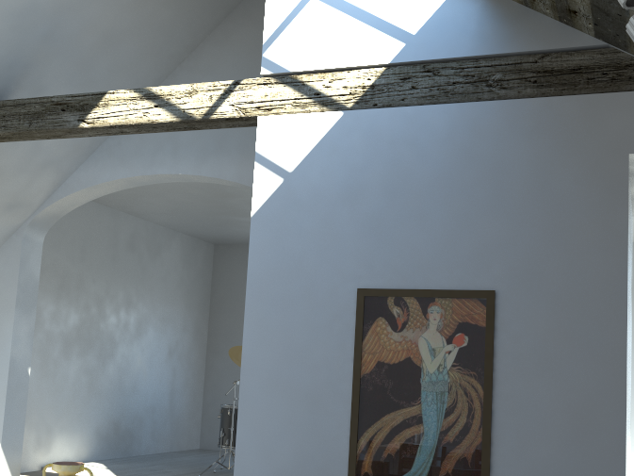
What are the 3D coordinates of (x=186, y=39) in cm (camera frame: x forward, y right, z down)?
(654, -101, -154)

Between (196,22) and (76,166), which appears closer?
(196,22)

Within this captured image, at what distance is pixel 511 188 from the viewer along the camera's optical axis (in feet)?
14.1

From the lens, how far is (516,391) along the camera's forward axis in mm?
4108

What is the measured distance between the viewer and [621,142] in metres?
4.14

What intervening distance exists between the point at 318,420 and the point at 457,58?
209cm

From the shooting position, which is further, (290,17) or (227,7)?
(227,7)

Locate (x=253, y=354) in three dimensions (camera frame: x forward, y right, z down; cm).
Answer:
(466, -35, 65)

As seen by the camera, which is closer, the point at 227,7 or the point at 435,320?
the point at 435,320

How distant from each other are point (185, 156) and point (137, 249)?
4.08 m

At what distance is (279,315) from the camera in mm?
4643

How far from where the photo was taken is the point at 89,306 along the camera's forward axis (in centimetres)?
948

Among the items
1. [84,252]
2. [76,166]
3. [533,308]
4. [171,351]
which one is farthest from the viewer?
[171,351]

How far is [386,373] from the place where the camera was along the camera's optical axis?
172 inches

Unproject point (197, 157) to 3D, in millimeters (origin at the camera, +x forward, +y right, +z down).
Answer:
(6518, -929, -620)

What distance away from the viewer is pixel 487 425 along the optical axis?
13.5 feet

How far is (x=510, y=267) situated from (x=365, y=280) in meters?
0.77

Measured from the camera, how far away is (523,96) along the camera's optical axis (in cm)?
438

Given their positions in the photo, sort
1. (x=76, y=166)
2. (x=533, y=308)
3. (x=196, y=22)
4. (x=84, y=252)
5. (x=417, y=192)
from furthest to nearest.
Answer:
(x=84, y=252) → (x=76, y=166) → (x=196, y=22) → (x=417, y=192) → (x=533, y=308)

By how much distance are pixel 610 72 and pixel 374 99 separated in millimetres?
1242

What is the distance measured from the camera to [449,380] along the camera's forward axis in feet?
13.9

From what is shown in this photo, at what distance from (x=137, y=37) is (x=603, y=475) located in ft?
14.3

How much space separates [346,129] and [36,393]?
545 centimetres
